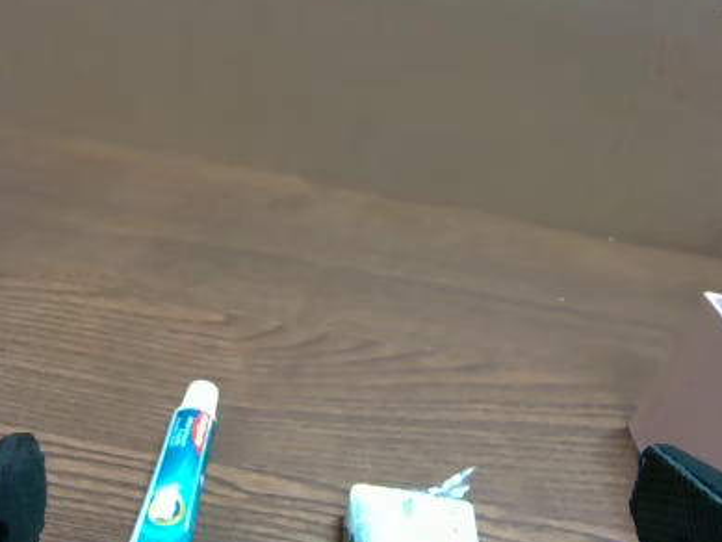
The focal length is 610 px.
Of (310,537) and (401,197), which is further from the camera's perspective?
(401,197)

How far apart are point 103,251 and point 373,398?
228 millimetres

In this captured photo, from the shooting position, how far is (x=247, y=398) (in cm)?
34.1

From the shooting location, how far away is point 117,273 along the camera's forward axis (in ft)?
1.368

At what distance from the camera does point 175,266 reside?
0.437 metres

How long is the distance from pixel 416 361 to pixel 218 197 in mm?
253

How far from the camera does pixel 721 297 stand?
33.1cm

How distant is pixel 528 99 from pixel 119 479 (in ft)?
1.542

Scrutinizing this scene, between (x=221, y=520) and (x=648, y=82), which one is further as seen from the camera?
(x=648, y=82)

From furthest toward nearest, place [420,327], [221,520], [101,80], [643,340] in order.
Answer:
[101,80], [643,340], [420,327], [221,520]

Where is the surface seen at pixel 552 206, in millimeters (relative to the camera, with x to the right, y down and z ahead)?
(196, -66, 624)

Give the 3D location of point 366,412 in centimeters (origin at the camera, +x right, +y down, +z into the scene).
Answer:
(0.3, 8.1, 35.0)

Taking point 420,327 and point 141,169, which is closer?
point 420,327

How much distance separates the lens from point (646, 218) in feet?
2.055

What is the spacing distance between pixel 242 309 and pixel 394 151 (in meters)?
0.264

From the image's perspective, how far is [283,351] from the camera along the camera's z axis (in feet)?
1.252

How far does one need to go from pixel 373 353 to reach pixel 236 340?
0.089 m

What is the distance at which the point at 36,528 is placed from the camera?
3.63 inches

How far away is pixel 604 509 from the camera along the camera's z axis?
325mm

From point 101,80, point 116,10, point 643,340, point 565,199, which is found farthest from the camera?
point 565,199

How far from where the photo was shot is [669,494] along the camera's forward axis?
0.291ft

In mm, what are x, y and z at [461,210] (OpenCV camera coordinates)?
(102, -62, 622)

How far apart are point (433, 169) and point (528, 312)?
0.195m
